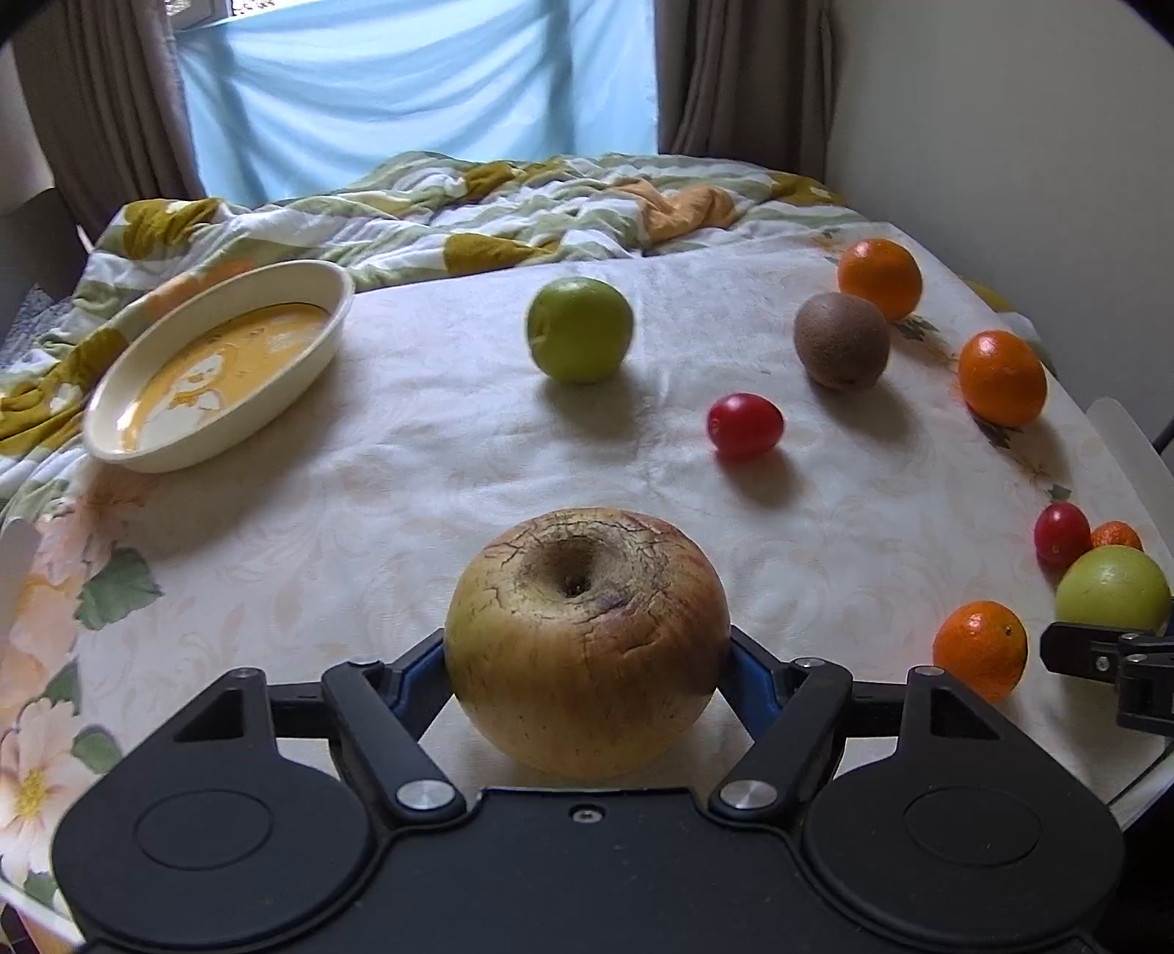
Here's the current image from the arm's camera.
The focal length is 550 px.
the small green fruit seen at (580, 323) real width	5 centimeters
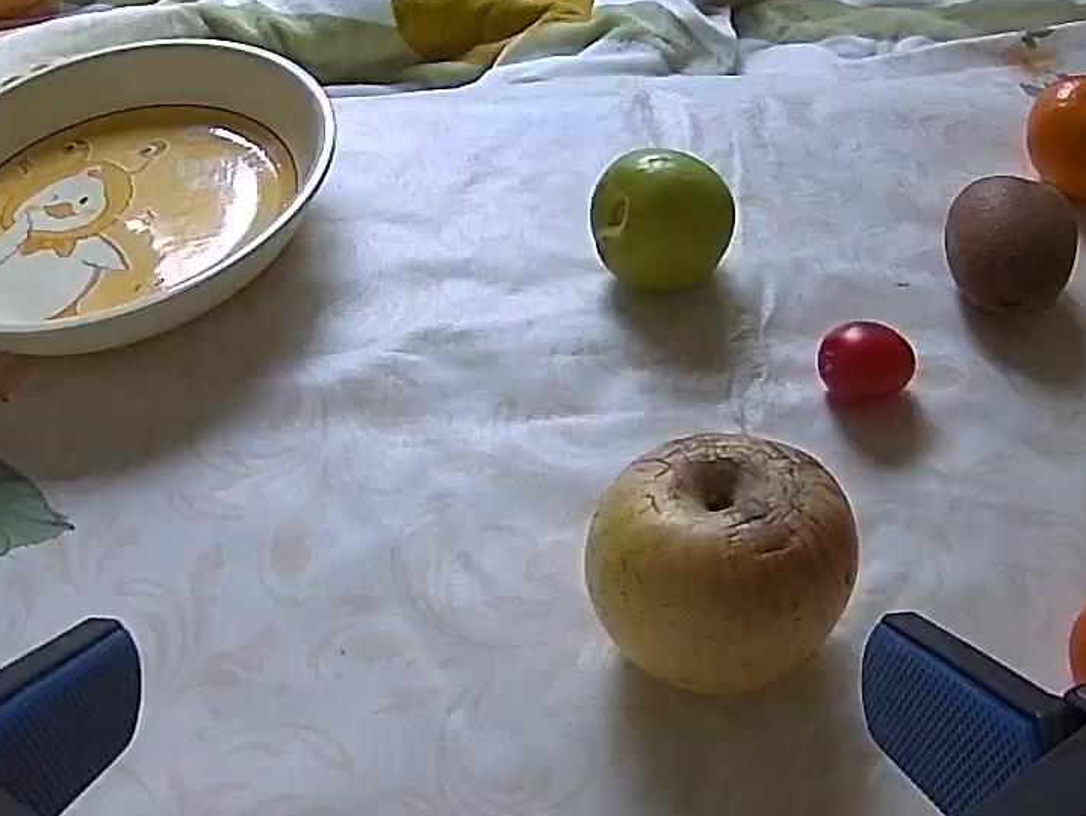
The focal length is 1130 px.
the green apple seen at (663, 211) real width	5 centimeters
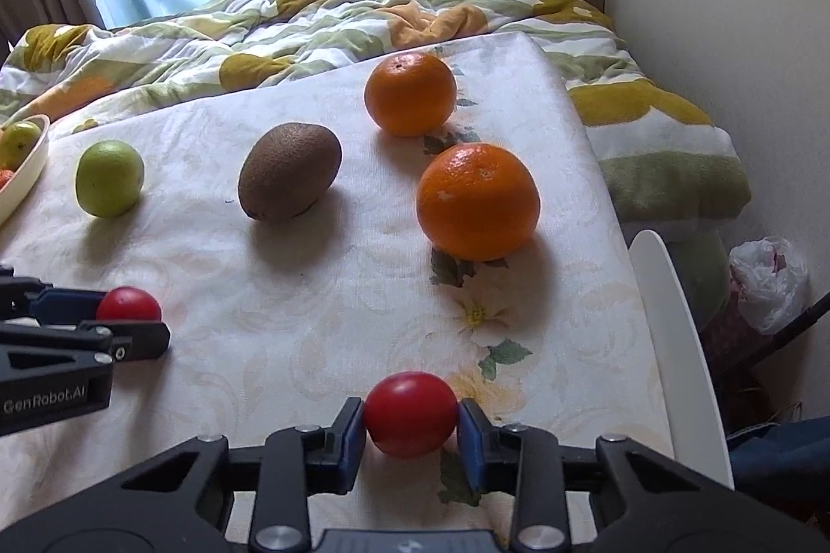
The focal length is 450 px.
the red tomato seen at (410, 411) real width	3 centimeters
